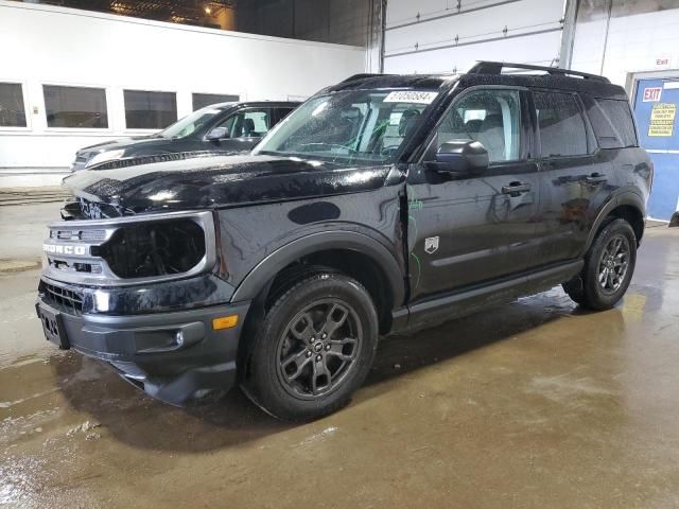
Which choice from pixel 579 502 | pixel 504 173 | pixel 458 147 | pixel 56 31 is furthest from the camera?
pixel 56 31

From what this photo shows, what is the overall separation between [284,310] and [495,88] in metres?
2.07

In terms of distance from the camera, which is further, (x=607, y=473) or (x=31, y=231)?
(x=31, y=231)

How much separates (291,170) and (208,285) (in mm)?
774

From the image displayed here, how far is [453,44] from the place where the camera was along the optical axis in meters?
13.1

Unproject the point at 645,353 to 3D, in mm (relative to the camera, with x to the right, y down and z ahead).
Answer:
(2174, 705, 3721)

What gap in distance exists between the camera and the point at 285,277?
8.59 ft

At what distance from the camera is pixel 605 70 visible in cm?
953

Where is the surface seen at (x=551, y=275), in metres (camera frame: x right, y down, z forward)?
(1.59, 0.16, 3.93)

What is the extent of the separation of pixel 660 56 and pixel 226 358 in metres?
9.36

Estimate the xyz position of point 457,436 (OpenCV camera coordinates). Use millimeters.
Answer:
(601, 925, 2662)

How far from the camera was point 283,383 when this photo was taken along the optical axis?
262cm

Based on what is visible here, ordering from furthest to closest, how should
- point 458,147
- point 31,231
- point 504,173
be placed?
point 31,231
point 504,173
point 458,147

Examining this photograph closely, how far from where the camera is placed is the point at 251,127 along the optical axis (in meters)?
8.07

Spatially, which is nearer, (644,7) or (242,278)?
(242,278)

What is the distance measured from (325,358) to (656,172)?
879 cm

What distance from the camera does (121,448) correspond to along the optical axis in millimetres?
2545

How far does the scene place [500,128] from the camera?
3502mm

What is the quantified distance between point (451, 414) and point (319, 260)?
3.66 ft

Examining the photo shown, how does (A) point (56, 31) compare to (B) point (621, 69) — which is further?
(A) point (56, 31)

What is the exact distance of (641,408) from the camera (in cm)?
296

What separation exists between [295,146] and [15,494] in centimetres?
241

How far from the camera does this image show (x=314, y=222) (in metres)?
2.56
